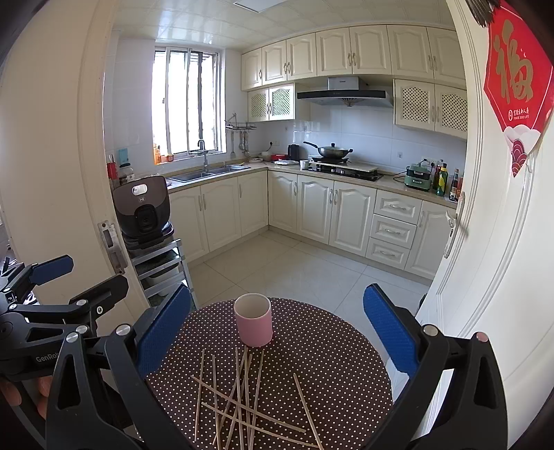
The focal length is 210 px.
Operator: The spot at <179, 82> is less than 78 centimeters from camera, true? Reply YES or NO.
Robot: NO
Operator: Measure how far the spot at <191, 160> and the spot at <283, 265> are from each other.
Robot: 149 centimeters
Operator: Depth of the spot at <263, 177> from the viewer?
Robot: 232 centimeters
Operator: I need to know which is nearer the camera, the spot at <178, 263> or the spot at <191, 160>.
Robot: The spot at <178, 263>
Operator: What's the depth to the spot at <287, 257>?
Robot: 206 centimeters
Operator: what depth is the spot at <207, 168> at
Robot: 222 centimeters
